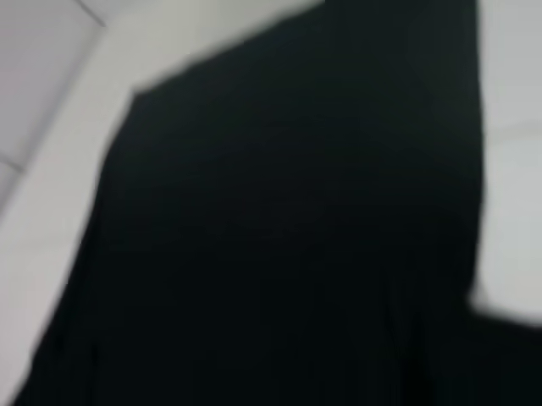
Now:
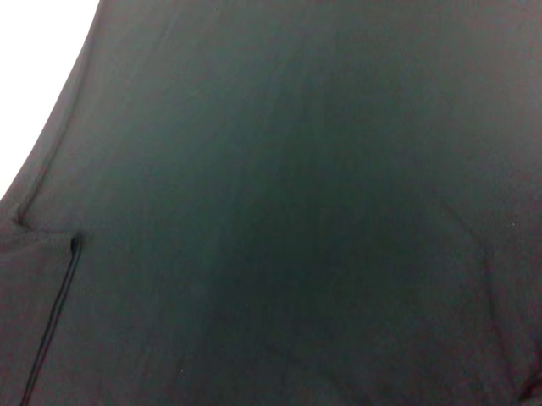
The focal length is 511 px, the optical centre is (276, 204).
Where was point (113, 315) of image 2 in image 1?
out of view
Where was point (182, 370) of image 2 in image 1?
out of view
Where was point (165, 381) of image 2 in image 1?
out of view
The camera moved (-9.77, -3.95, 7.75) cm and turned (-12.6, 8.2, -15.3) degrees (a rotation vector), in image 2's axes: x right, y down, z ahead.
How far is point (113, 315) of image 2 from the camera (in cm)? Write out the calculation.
Match in image 1: out of view, so can't triangulate
Depth by eye: about 37.1 cm
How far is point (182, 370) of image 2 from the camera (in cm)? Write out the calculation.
Match in image 1: out of view, so can't triangulate
Depth by eye: about 32.9 cm
